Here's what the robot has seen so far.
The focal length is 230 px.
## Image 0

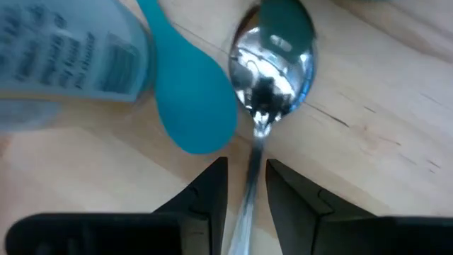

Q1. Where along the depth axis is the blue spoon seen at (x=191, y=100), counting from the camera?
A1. 112 mm.

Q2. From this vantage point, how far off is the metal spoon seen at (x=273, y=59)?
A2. 107 mm.

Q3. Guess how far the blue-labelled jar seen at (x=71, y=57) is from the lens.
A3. 57 mm.

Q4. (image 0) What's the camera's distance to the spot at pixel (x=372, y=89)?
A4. 110 mm.

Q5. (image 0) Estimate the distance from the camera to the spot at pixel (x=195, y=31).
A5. 113 mm.

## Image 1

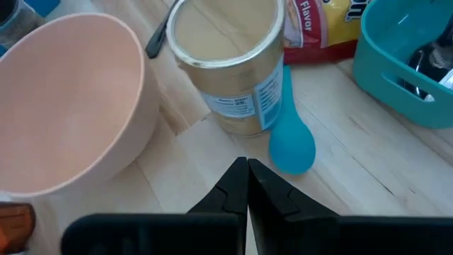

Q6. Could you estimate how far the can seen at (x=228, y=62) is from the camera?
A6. 103 mm.

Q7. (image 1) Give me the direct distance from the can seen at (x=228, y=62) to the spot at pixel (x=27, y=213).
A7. 247 mm.

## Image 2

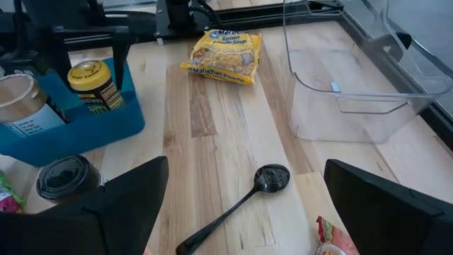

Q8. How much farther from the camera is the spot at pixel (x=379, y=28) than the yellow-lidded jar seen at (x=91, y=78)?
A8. 151 mm.

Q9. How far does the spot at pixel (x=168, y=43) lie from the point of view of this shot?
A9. 518 mm.

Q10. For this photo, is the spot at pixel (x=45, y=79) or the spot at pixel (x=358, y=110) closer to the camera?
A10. The spot at pixel (x=358, y=110).

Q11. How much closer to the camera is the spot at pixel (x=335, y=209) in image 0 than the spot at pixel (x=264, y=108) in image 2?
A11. 323 mm.

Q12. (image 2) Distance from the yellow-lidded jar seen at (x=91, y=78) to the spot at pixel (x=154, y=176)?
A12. 244 mm.

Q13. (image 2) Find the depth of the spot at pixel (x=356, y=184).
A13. 85 mm.

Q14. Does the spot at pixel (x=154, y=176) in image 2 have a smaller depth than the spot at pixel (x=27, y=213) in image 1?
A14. Yes.

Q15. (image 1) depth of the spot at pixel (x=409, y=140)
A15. 178 mm.

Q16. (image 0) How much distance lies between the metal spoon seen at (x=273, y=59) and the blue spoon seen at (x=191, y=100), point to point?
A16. 43 mm.

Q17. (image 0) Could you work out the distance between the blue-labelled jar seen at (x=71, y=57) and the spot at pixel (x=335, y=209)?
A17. 78 mm.

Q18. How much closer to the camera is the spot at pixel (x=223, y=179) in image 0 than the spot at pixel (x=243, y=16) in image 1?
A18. 32 mm.

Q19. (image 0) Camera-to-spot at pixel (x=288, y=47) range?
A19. 106 mm.

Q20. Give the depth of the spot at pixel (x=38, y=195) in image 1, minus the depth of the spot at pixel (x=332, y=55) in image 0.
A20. 34 mm.

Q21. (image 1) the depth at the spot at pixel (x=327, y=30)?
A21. 188 mm.

